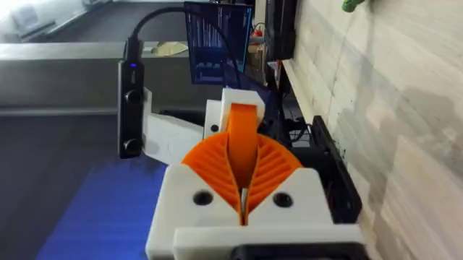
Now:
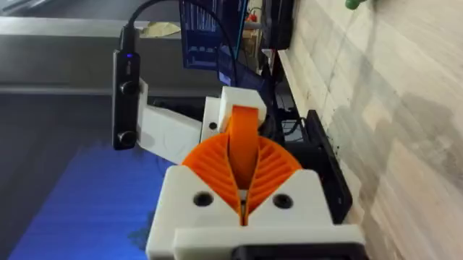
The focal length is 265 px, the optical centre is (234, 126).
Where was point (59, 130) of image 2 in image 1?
[73, 149]
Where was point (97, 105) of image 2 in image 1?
[109, 124]
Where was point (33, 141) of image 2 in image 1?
[48, 161]
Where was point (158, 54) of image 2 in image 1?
[167, 72]
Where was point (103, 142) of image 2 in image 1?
[116, 160]
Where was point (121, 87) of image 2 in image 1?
[126, 96]
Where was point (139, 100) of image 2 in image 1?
[143, 108]
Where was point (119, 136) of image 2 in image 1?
[125, 144]
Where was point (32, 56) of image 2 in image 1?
[48, 79]
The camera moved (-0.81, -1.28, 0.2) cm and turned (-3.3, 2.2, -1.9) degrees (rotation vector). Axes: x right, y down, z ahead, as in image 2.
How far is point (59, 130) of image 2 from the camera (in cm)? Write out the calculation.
Same point in image 1: (73, 149)
Lens distortion: small
Without the rotation = (73, 149) rotated by (3.3, -2.2, 1.9) degrees = (59, 128)
Shift in y = 128 - 130 = -2 px, too small to triangulate
Estimated depth ≈ 254.5 cm
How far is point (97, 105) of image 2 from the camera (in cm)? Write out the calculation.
Same point in image 1: (109, 124)
Lens distortion: small
Without the rotation = (109, 124) rotated by (3.3, -2.2, 1.9) degrees = (96, 104)
Shift in x = 96 - 97 = -1 px, too small to triangulate
Estimated depth ≈ 284.9 cm
